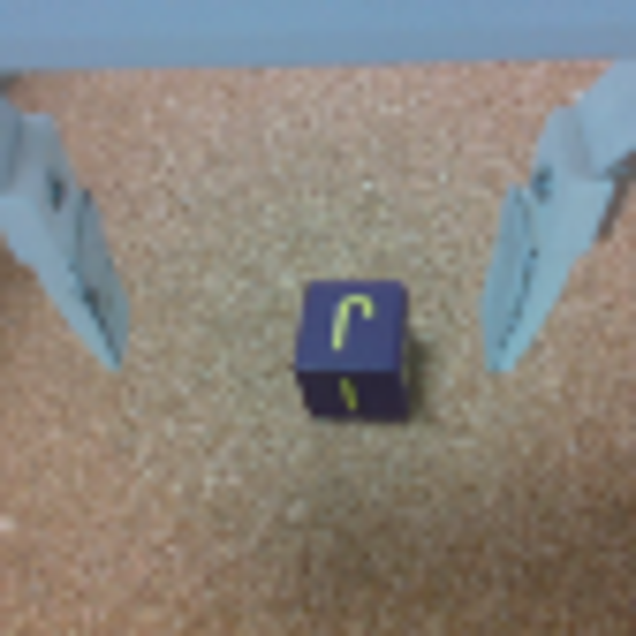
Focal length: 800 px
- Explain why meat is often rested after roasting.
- Resting lets the juices settle back through the meat so it stays moist when cut.
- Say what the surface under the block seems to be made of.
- Cork or particle board
- I'm checking: the purple block at (352, 352) further than 20 centimeters from the camera?
- Yep
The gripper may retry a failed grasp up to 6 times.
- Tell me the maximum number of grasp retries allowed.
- 6 times
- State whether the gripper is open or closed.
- Open
- Camera distance of the spot at (427, 321)?
- Around 29.5 centimeters
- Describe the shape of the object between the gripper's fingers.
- It is shaped like a cube.
